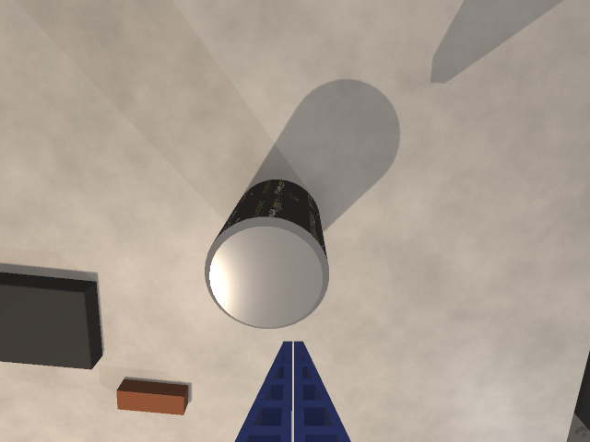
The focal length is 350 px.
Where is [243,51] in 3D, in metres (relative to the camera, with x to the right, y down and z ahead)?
(-0.039, -0.129, 0.264)

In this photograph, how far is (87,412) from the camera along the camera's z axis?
38.2cm

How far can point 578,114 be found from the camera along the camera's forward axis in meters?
0.28

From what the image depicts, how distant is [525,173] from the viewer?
29.1 cm

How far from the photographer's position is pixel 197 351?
35.4 cm

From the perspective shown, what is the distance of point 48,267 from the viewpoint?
12.81 inches

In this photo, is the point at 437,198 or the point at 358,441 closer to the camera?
the point at 437,198

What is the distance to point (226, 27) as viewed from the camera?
259 mm

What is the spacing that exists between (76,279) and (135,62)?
20.4 centimetres

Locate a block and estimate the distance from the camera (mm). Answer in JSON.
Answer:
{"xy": [152, 397], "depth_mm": 354}

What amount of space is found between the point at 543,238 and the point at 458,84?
160mm

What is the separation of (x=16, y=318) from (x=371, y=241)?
1.077 feet

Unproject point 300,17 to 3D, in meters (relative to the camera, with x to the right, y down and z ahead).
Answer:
(0.004, -0.150, 0.257)

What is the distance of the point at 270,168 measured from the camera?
0.29 m

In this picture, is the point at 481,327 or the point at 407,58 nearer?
the point at 407,58

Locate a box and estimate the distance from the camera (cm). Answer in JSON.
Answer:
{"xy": [41, 319], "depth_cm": 31.9}

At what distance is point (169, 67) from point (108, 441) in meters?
0.40

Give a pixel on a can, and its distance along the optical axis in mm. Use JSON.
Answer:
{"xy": [269, 258], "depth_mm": 199}

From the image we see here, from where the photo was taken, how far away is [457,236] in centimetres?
31.0
